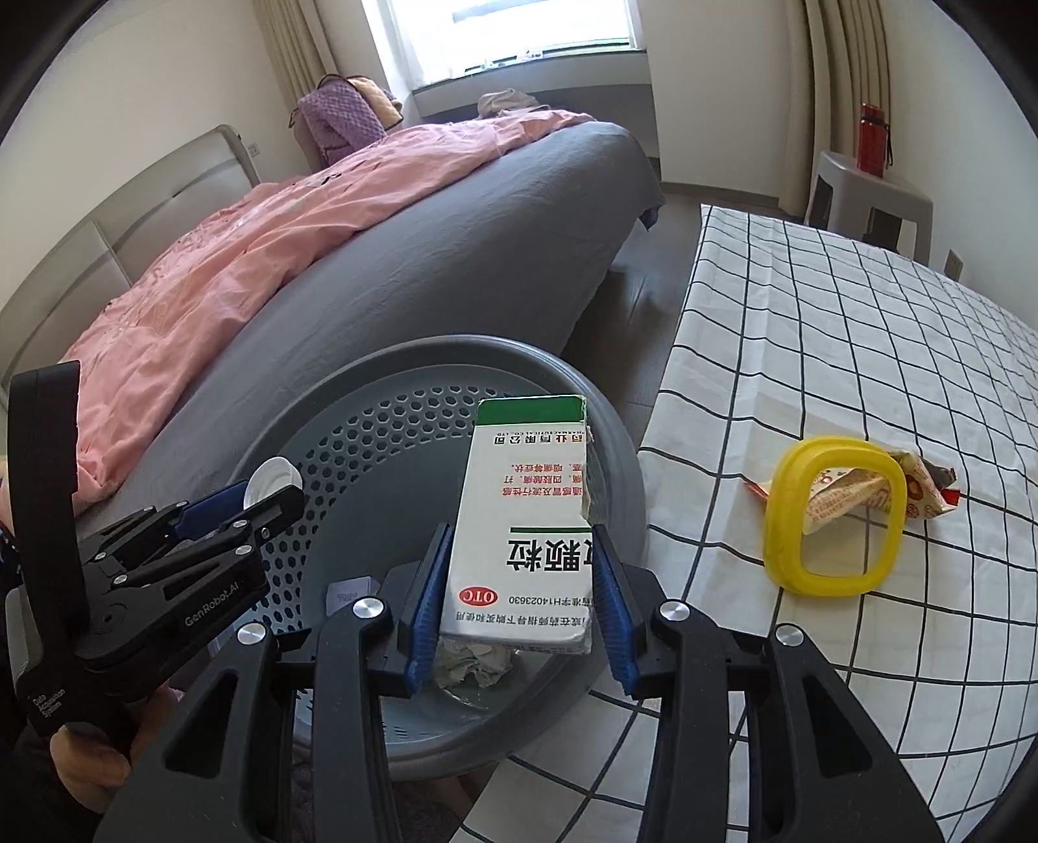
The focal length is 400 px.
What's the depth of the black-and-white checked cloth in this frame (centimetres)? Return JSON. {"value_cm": 23.0}
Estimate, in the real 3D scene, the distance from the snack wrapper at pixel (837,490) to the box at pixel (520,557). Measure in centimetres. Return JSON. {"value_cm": 14.1}
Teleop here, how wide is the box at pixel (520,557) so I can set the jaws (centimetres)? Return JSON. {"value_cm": 3.6}
